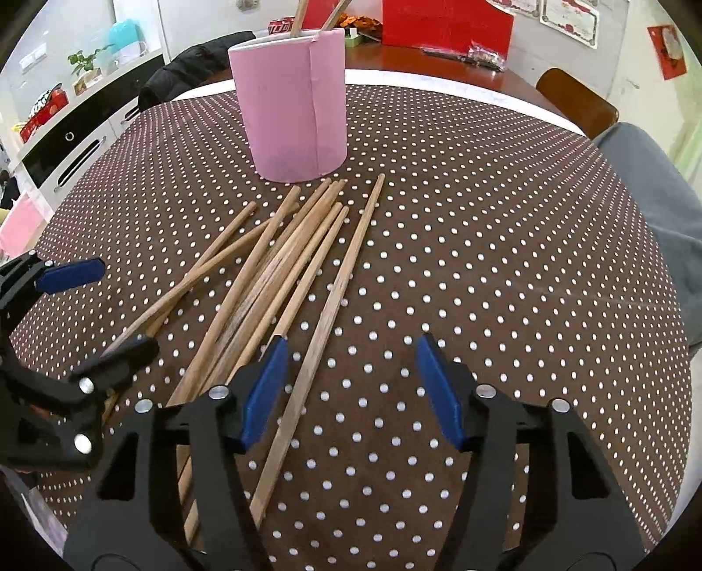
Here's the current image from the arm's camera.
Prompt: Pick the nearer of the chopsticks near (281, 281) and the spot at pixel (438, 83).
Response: The chopsticks near (281, 281) sits closer.

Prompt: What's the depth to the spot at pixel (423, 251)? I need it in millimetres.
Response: 156 mm.

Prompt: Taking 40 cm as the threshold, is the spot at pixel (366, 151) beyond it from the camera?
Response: No.

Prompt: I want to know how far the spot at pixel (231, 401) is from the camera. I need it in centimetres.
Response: Maybe 6.8 cm.

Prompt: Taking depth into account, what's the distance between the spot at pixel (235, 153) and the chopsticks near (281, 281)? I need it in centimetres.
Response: approx 16.1 cm

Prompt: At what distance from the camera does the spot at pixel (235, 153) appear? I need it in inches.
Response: 8.9 in.

